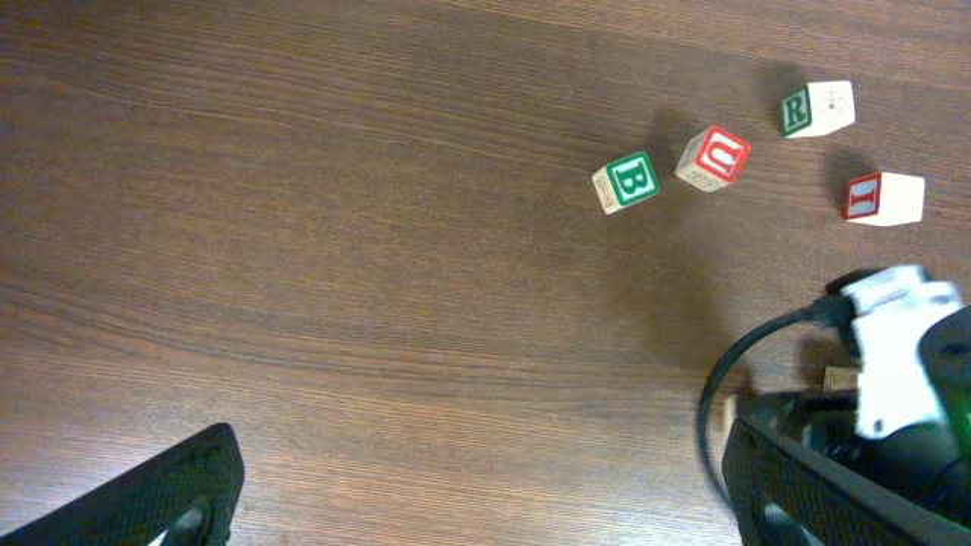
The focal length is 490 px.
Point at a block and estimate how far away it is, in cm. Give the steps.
Pixel: (817, 105)
Opposite edges: (815, 82), (819, 135)
Size in the image = √((819 - 815)² + (135 - 82)²) = 53 px
Actual size ≈ 3.5 cm
Distance = focal length · actual size / size in the image = 490 · 3.5 / 53 = 32.4 cm
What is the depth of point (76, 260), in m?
0.325
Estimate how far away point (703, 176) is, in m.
0.333
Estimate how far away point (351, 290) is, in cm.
33.5
